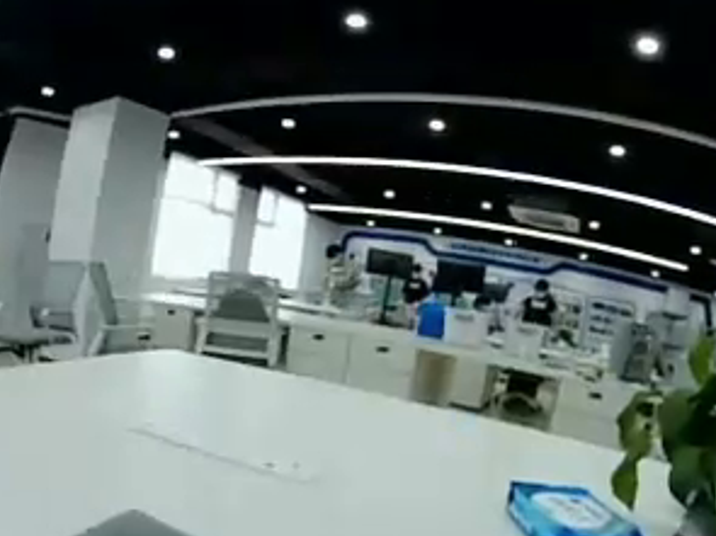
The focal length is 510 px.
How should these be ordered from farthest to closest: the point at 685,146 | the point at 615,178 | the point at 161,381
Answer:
the point at 615,178, the point at 685,146, the point at 161,381

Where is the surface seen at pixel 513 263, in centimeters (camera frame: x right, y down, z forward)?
(177.5, -11.4, 576.2)

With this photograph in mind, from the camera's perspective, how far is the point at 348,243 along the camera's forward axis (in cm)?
606.5

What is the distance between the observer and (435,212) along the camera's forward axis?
594.0 cm

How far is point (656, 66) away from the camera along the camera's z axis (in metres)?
2.841

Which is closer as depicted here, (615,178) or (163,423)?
(163,423)

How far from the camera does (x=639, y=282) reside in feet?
17.760

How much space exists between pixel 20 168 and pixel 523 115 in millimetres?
4414

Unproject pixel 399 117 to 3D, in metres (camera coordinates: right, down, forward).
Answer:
(0.384, -1.448, 4.722)

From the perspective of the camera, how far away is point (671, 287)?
5325mm

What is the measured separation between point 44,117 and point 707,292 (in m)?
7.388

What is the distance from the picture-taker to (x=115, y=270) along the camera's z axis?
4.141m

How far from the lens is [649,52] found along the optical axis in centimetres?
252.4

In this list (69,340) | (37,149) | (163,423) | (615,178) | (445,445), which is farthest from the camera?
(615,178)

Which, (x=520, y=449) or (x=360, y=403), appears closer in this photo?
(x=520, y=449)

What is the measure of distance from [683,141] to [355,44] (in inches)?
106.05

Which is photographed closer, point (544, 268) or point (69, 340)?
point (69, 340)

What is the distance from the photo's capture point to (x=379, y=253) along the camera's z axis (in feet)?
19.345

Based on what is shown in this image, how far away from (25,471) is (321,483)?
1.109 ft

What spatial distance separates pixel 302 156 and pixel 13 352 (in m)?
3.801

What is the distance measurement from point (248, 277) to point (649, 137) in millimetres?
3382

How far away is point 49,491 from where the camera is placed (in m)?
0.393

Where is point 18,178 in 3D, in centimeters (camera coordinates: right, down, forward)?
(-303.4, -105.0, 395.3)
